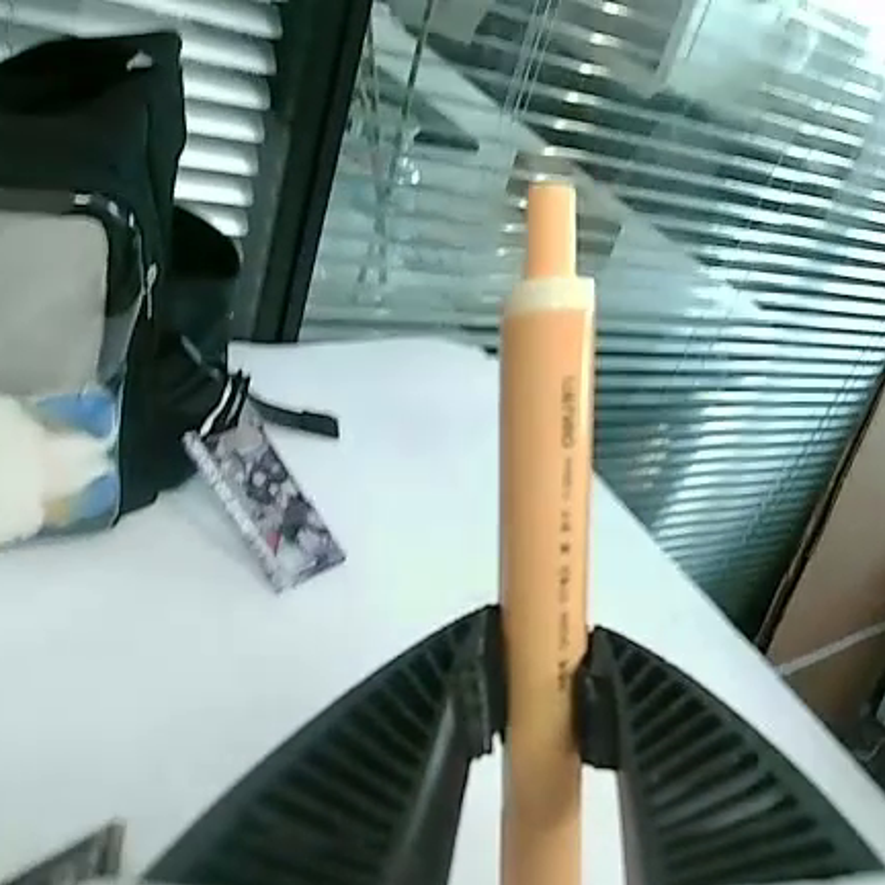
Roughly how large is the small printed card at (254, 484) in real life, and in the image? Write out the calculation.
Physical span ≈ 9.3 cm
Opposite edges: (221, 431), (311, 574)
Span in the image = √((311 − 221)² + (574 − 431)²) = 169 px
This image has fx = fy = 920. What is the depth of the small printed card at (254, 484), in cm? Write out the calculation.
Distance from the camera = focal length × physical span / span in the image = 920 × 9.3 / 169 = 50.6 cm
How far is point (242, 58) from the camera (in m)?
0.570
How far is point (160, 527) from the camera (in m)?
0.499
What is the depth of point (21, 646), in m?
0.414
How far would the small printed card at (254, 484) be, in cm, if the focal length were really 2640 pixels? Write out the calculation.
Distance from the camera = focal length × physical span / span in the image = 2640 × 9.3 / 169 = 145.3 cm
